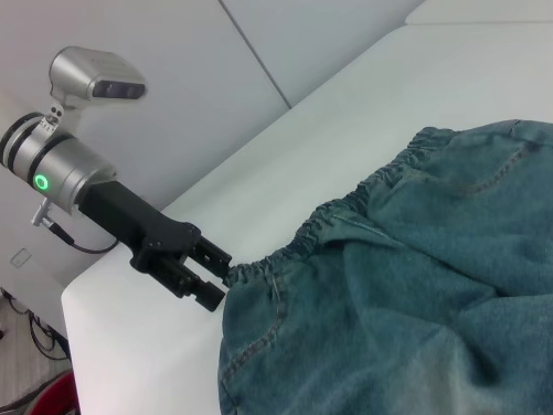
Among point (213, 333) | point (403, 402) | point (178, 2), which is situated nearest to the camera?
point (403, 402)

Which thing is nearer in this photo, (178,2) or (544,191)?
(544,191)

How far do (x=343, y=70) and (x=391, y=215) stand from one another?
0.418 meters

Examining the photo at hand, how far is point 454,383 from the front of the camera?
1.287ft

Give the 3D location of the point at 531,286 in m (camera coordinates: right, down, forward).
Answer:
(0.161, 0.050, 0.418)

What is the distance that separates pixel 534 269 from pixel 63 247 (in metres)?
0.684

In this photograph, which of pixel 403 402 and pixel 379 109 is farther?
pixel 379 109

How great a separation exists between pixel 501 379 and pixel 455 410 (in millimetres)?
32

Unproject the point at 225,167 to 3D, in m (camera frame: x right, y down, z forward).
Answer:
(-0.069, -0.055, 0.916)

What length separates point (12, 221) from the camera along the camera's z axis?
2.938 feet

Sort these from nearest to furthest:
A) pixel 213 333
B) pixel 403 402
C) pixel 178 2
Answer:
pixel 403 402 → pixel 213 333 → pixel 178 2

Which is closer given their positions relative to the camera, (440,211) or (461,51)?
(440,211)

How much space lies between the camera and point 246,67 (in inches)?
35.52

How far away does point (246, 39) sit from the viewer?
2.921 ft

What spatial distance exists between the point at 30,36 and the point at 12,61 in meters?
0.035

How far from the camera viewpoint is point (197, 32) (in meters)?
0.859

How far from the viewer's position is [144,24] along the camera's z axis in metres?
0.832

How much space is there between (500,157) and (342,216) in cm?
14.6

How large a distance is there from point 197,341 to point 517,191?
12.03 inches

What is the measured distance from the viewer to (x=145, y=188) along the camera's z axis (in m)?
0.933

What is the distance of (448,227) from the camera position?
50.4 cm

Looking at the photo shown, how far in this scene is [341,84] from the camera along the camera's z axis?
887 millimetres

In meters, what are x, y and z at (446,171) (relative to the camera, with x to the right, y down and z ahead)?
(0.144, -0.030, 0.561)
